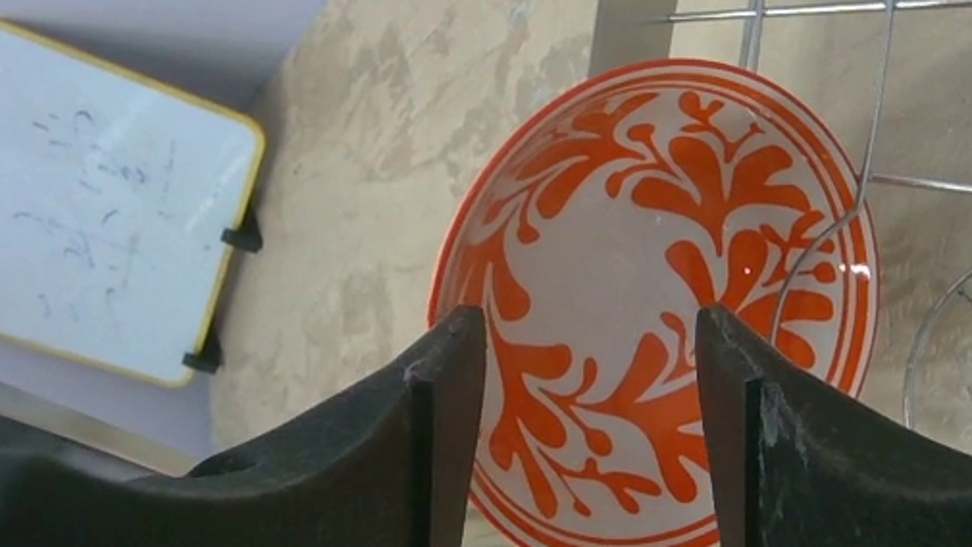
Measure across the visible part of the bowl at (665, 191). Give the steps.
Physical size ≈ 11.6 cm
Opposite edges: (476, 502), (813, 114)
Apparent size = √((813 − 476)² + (502 − 114)²) = 514 px
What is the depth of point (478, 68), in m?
0.396
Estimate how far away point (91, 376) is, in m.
0.711
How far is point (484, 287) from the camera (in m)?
0.178
